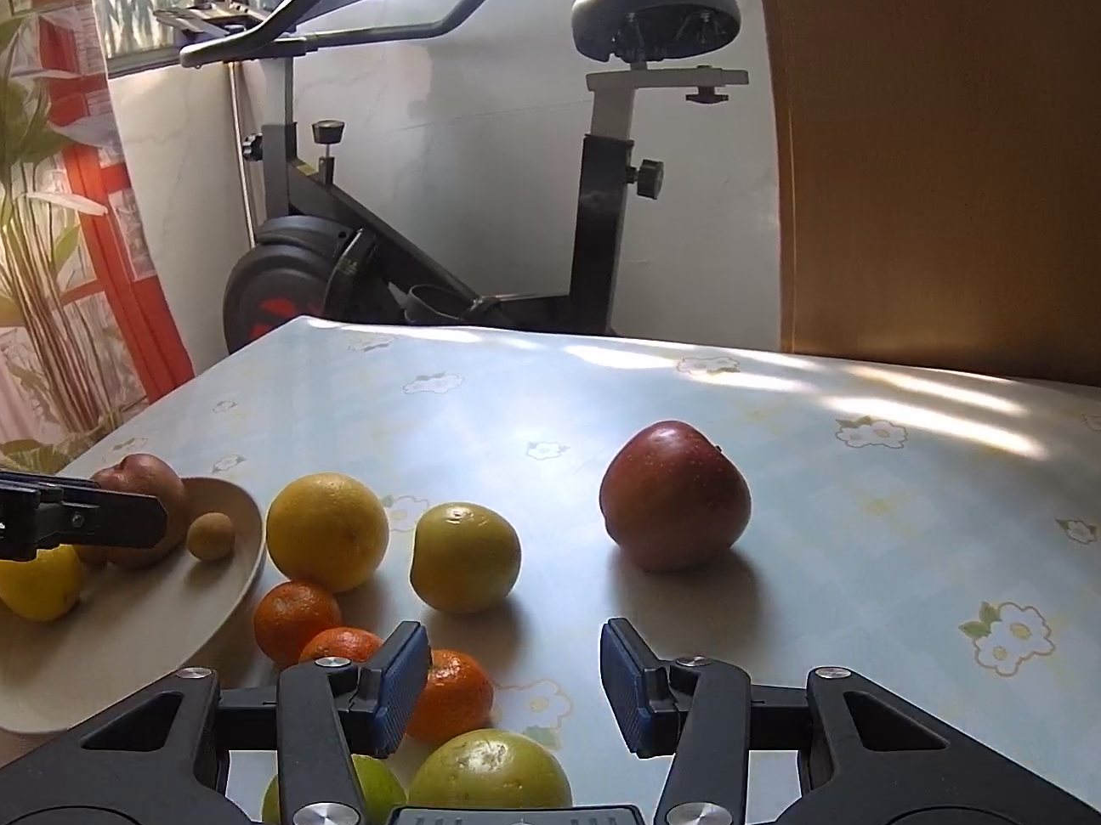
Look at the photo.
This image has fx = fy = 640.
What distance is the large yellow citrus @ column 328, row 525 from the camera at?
26.6 centimeters.
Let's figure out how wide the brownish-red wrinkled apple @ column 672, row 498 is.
5.8 centimeters.
